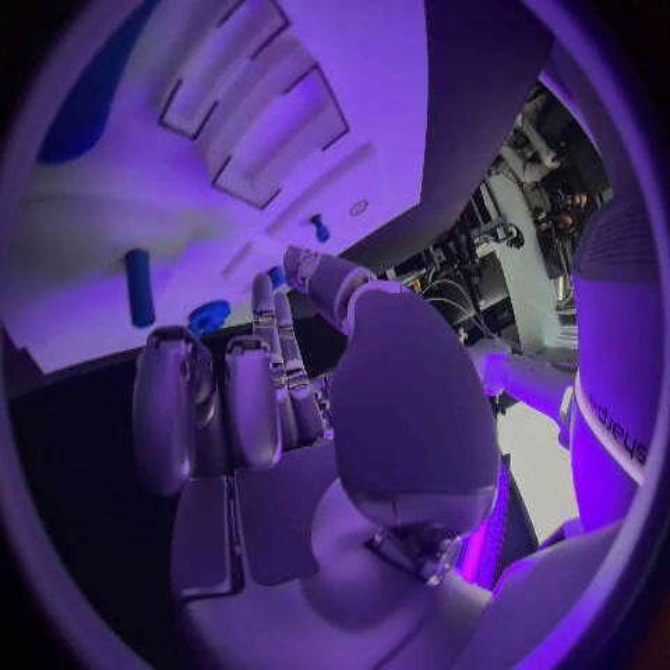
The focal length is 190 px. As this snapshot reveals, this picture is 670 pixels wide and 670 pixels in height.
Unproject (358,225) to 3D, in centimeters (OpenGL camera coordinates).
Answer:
(3.5, 11.4, -23.0)

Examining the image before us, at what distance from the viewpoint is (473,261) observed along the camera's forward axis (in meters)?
0.503

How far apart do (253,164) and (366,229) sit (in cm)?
20.8

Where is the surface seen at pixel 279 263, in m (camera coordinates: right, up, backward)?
(-0.062, 0.069, -0.217)

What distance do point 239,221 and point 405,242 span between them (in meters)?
0.404

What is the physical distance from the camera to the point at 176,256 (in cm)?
11.5

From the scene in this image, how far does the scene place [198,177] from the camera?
0.253ft

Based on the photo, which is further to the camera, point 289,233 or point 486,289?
point 486,289

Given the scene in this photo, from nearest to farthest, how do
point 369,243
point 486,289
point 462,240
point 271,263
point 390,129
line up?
point 390,129, point 271,263, point 369,243, point 462,240, point 486,289

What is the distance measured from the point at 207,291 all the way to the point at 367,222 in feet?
0.708

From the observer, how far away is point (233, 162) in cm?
7.1

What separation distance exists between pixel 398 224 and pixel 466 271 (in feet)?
1.382

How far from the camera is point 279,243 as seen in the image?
18.3 centimetres

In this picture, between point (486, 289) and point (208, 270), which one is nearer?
point (208, 270)

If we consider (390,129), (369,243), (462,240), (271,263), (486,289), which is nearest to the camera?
(390,129)

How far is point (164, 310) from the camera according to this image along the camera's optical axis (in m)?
0.163

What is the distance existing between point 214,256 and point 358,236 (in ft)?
0.659

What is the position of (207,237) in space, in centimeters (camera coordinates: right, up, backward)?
(-9.8, 6.1, -12.2)

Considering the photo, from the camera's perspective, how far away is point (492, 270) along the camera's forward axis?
1.104 meters

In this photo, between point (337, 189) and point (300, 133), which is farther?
point (337, 189)

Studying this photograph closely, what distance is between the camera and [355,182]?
0.147m

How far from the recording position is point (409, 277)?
158.0 centimetres
